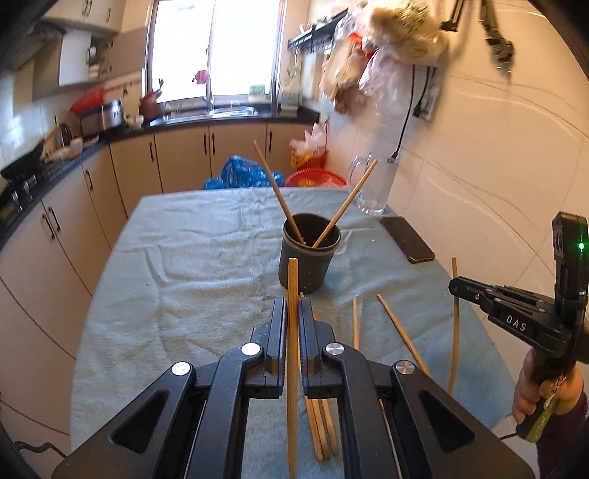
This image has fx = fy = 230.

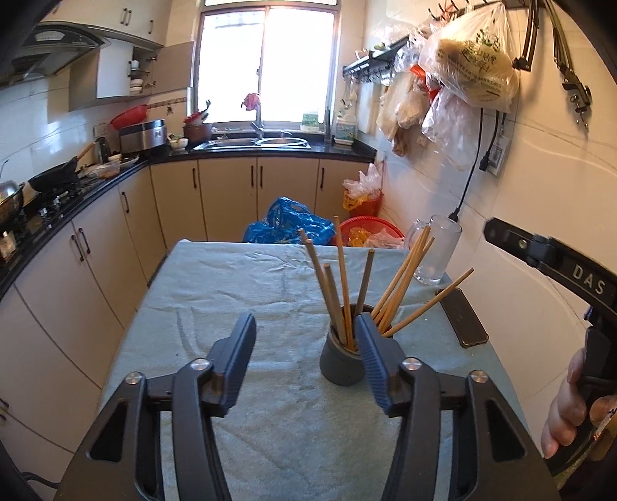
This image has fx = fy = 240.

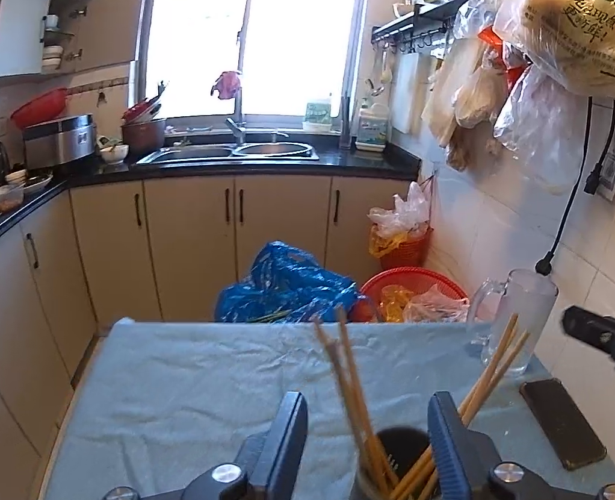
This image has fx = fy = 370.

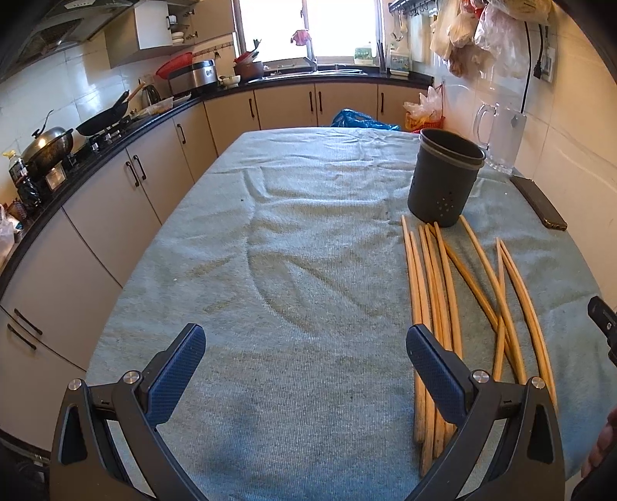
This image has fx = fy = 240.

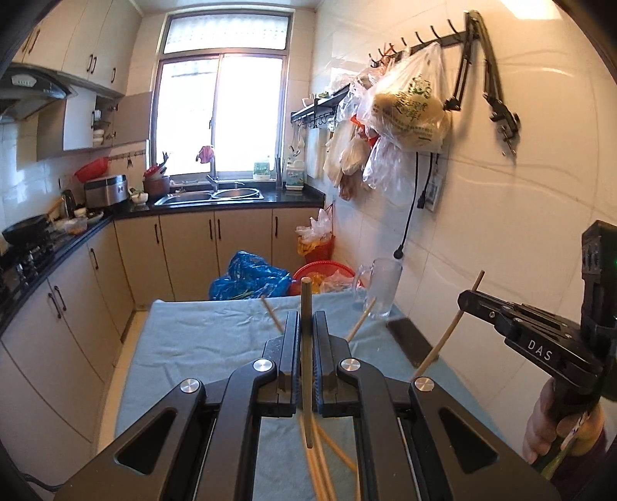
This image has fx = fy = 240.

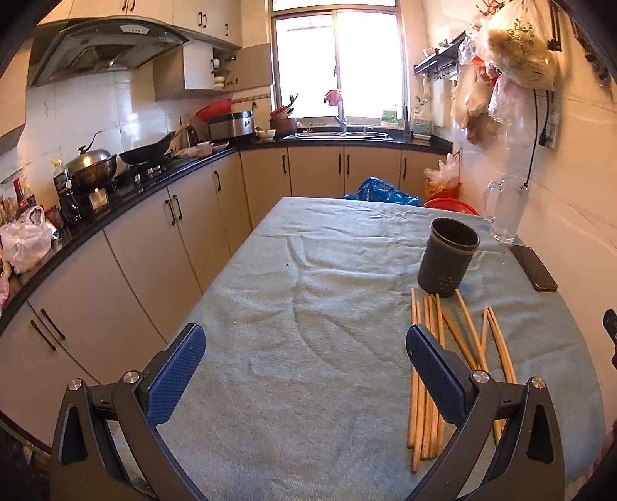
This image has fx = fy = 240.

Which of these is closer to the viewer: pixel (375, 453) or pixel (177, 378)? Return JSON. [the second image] {"answer": "pixel (177, 378)"}
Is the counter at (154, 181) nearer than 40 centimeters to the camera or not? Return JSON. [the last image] {"answer": false}
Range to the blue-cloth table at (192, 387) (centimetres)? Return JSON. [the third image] {"answer_cm": 44.4}
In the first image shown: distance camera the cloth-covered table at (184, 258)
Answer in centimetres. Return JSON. {"answer_cm": 37.8}
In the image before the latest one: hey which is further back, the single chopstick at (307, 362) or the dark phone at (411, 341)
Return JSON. {"answer": "dark phone"}
